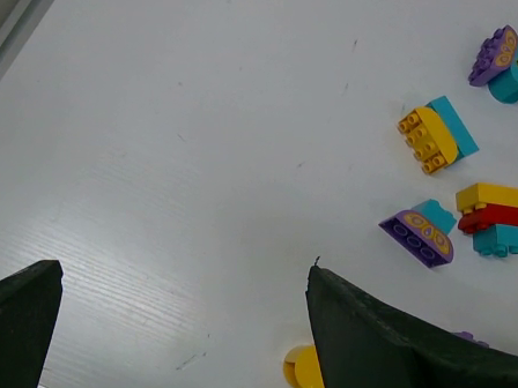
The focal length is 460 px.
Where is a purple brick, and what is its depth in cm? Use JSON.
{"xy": [494, 58], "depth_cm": 46.5}
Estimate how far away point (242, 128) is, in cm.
43.8
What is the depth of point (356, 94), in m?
0.464
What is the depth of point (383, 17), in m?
0.495
